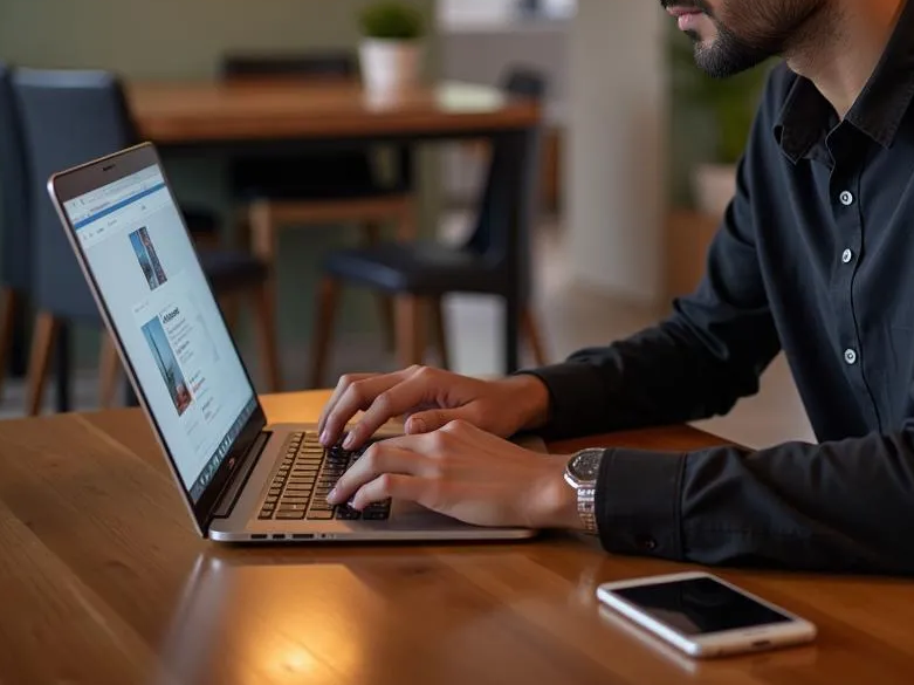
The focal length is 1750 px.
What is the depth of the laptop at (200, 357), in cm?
125.2
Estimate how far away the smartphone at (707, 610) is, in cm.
100.6
